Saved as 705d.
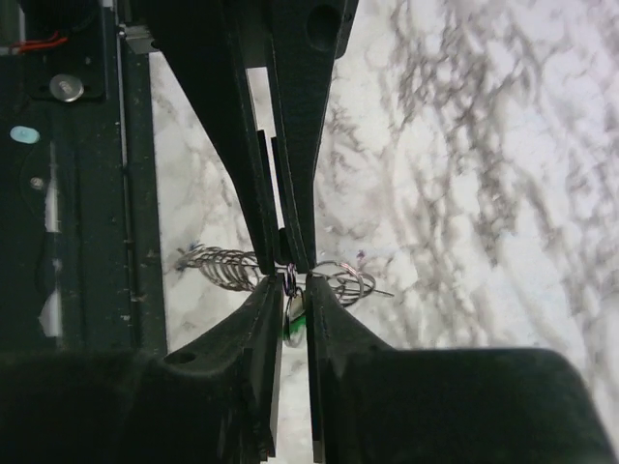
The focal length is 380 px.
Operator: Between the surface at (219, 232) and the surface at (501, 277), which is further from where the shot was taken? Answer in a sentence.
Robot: Out of the surface at (501, 277) and the surface at (219, 232), the one further from the camera is the surface at (501, 277).
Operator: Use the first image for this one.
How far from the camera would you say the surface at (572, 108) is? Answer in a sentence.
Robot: Seen from the camera, the surface at (572, 108) lies at a depth of 53.0 cm.
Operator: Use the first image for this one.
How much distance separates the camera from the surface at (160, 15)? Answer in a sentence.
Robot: The surface at (160, 15) appears at a camera distance of 7.9 cm.
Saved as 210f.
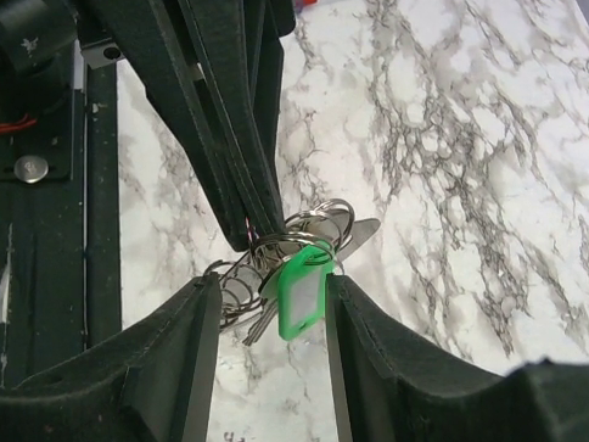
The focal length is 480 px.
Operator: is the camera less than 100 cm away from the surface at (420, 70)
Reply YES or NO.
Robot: YES
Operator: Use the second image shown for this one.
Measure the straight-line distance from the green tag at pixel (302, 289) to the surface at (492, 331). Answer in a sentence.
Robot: Measured in 3D, the distance from the green tag at pixel (302, 289) to the surface at (492, 331) is 40.9 cm.
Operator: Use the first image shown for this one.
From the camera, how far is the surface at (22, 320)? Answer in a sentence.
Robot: From the lens, the surface at (22, 320) is about 34.1 cm away.
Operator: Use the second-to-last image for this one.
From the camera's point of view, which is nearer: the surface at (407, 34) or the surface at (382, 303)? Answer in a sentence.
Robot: Between the surface at (407, 34) and the surface at (382, 303), the one more in the foreground is the surface at (382, 303).
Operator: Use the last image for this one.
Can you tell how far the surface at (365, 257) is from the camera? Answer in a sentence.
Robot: From the lens, the surface at (365, 257) is about 50.0 cm away.
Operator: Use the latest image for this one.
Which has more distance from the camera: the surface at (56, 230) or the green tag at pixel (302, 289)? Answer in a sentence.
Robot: In terms of distance to the camera, between the green tag at pixel (302, 289) and the surface at (56, 230) the larger belongs to the surface at (56, 230).
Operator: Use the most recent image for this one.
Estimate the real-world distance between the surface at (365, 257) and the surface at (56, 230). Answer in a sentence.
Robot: The vector from the surface at (365, 257) to the surface at (56, 230) has a length of 30.4 cm.
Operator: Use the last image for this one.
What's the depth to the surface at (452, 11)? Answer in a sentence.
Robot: The estimated depth of the surface at (452, 11) from the camera is 68.7 cm.
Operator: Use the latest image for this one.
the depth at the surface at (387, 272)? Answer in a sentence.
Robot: The z-distance from the camera to the surface at (387, 272) is 49.9 cm.
